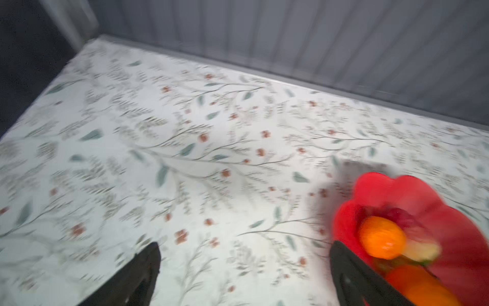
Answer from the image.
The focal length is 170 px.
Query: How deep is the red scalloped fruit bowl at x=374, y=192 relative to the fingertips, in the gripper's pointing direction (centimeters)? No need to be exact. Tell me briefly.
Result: Around 16 cm to go.
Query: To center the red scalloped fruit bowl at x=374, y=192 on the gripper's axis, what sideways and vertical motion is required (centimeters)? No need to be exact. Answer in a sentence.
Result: To center the red scalloped fruit bowl at x=374, y=192 on the tool axis, the gripper moves 21 cm to the right and 9 cm down.
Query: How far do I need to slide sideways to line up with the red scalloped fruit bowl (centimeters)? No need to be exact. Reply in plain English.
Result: For the red scalloped fruit bowl: 21 cm to the right.
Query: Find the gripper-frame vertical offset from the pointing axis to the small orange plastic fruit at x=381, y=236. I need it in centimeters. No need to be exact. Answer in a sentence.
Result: The TCP, moving up or down in the gripper's frame to center on the small orange plastic fruit at x=381, y=236, needs to go 11 cm down.
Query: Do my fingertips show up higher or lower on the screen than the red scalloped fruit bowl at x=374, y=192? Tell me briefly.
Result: The fingertips are lower in the photo.
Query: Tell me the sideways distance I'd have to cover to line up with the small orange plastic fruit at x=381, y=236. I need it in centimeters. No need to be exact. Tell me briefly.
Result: Best guess: 19 cm to the right.
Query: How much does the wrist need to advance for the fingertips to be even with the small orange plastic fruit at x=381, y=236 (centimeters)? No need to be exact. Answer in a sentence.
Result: It's 10 cm.
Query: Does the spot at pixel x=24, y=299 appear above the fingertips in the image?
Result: No.
